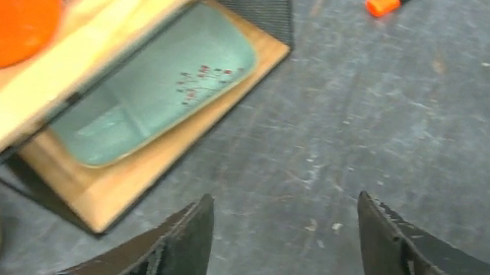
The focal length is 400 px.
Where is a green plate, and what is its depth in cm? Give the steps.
Position in the image: (201, 56)
Edge pixels: (76, 159), (235, 28)
Apparent span = sqrt((235 - 76)^2 + (159 - 28)^2) = 206 px
Actual span: about 21.5 cm
Distance = focal length * actual span / apparent span = 400 * 21.5 / 206 = 41.7 cm
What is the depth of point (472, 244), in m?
0.37
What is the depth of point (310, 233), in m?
0.38
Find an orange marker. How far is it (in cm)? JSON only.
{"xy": [389, 0], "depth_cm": 49.3}
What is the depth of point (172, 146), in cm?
41.0
